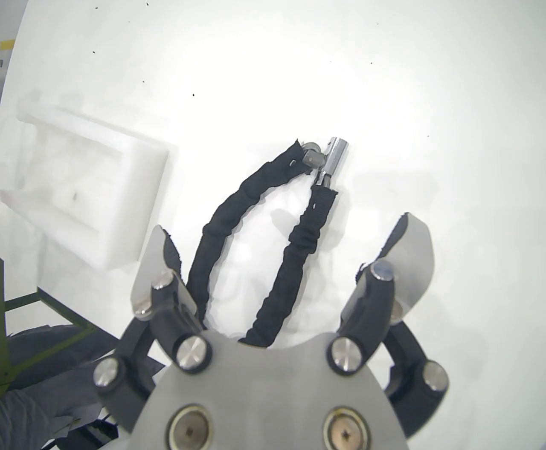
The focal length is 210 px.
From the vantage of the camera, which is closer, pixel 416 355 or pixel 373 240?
pixel 416 355

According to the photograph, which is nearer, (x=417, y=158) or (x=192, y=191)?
(x=417, y=158)

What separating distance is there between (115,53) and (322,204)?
352mm

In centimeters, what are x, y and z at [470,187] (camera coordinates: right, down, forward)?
(18.9, -2.8, 18.5)

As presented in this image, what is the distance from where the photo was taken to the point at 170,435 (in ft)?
0.138

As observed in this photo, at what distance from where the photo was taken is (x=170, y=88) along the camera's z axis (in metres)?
0.247

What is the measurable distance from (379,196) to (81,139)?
15.28 inches

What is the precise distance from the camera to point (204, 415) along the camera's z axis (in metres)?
0.045

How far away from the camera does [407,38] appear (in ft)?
0.617

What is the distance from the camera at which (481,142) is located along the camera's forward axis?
0.592 feet

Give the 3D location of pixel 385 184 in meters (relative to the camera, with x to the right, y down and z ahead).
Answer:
(0.113, -0.033, 0.202)

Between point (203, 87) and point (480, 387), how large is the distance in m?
0.454

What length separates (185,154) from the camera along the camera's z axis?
248 mm

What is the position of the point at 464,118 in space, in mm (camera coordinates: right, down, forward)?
(183, -94, 182)

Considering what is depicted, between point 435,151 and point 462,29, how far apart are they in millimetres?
126

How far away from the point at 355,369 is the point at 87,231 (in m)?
0.345

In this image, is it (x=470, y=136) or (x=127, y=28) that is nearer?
(x=470, y=136)

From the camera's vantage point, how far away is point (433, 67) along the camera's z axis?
185 millimetres

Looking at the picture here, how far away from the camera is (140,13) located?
0.827 feet

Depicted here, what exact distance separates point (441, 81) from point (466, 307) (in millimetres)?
223

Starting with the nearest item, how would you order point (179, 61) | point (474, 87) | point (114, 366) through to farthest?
1. point (114, 366)
2. point (474, 87)
3. point (179, 61)

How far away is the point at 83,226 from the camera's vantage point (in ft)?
0.891

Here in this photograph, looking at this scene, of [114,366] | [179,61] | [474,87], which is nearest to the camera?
[114,366]
